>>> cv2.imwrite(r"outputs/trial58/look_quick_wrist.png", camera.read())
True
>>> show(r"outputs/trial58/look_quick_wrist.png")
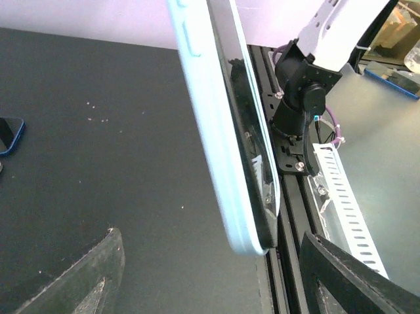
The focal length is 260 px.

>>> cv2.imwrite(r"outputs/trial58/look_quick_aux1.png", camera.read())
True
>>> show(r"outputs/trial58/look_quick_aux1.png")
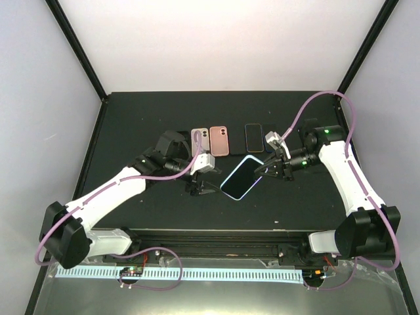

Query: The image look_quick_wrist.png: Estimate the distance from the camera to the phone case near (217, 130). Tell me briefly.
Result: Maybe 93 mm.
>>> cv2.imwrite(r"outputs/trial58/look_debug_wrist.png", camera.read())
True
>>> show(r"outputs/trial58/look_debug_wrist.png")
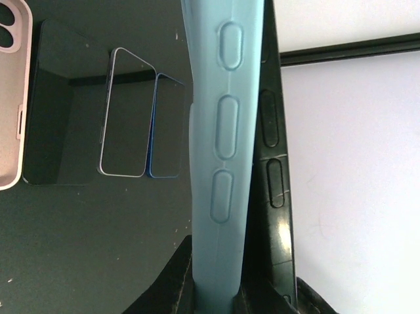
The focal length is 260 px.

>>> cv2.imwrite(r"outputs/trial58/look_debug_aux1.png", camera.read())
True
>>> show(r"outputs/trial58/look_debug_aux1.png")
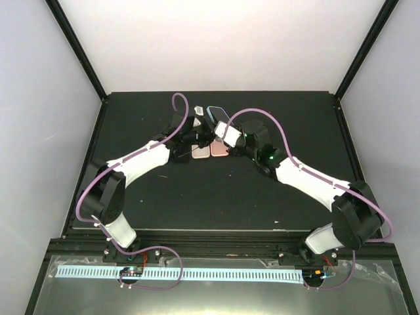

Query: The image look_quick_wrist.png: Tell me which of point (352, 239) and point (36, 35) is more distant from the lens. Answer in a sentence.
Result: Point (36, 35) is further away.
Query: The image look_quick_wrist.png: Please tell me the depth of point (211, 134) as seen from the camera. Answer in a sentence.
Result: It's about 93 mm away.
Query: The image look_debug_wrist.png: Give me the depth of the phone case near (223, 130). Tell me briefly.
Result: Around 49 mm.
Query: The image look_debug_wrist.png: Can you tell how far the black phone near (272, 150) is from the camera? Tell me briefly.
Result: About 55 mm from the camera.
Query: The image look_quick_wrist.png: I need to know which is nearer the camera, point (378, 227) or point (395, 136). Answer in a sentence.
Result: Point (378, 227) is nearer the lens.
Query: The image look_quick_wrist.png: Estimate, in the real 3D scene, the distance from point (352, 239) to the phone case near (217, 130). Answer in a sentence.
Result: They're about 345 mm apart.
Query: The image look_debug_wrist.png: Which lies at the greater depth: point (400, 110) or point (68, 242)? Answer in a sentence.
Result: Point (400, 110) is further away.
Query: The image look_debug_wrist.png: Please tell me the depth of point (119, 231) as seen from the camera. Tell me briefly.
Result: About 311 mm.
